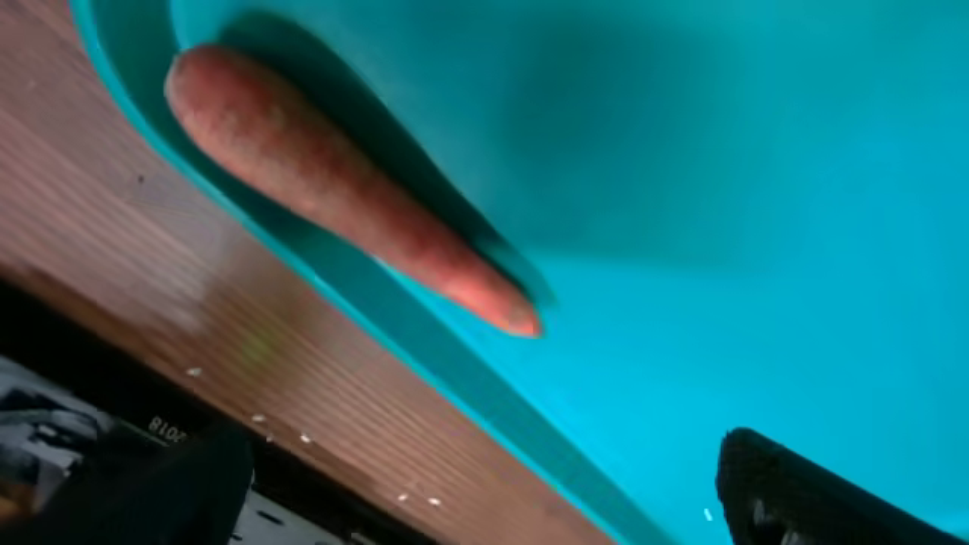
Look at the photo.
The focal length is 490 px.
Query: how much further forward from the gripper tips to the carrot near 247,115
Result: about 2.1 inches
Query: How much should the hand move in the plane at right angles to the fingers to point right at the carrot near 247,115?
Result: left by 2.3 inches; up by 2.1 inches
